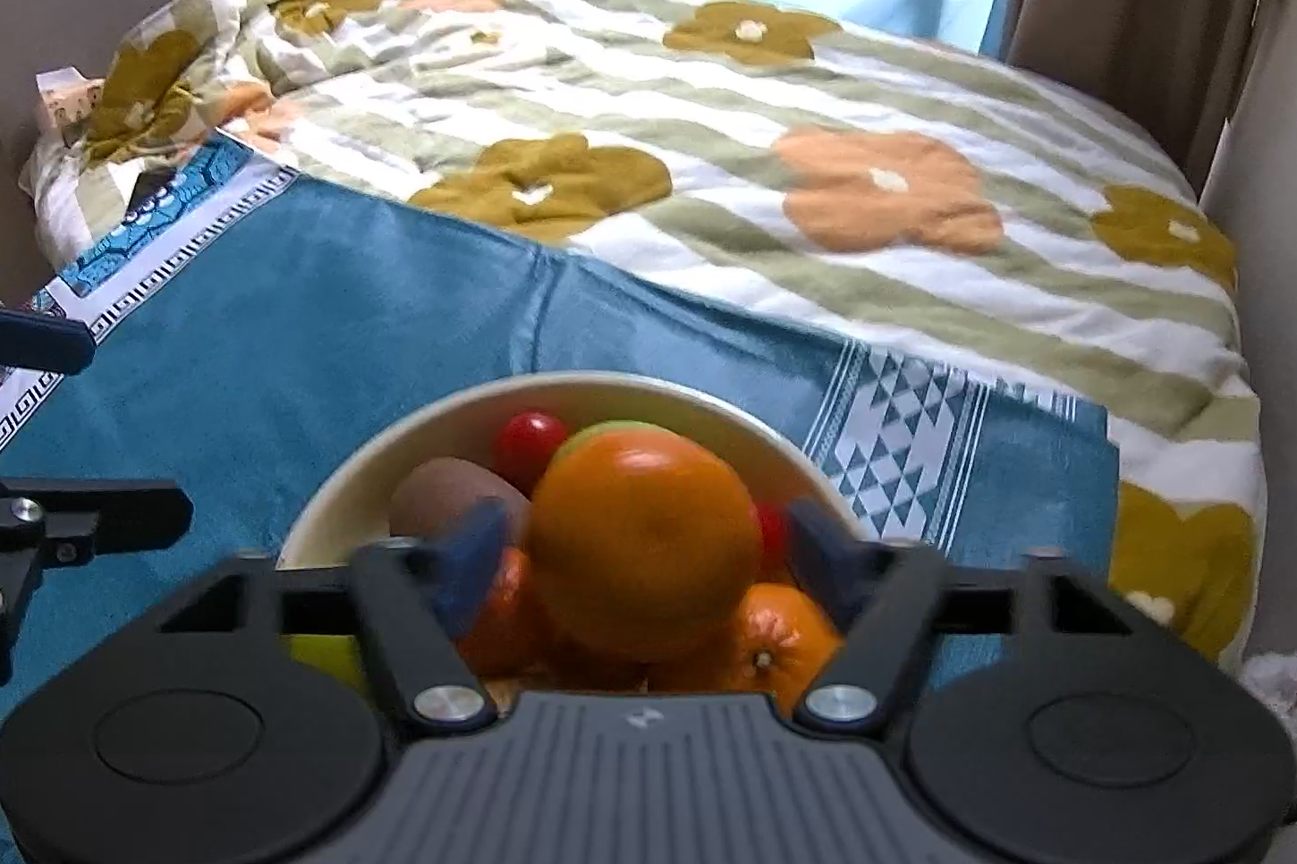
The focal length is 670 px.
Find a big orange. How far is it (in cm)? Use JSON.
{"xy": [645, 546], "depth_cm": 12.7}
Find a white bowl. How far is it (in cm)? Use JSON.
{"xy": [343, 519], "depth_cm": 21.5}
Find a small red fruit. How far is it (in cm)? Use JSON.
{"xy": [531, 437], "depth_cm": 23.3}
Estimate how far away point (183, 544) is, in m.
0.23
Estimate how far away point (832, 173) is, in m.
0.73
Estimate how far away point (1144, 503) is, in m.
0.41
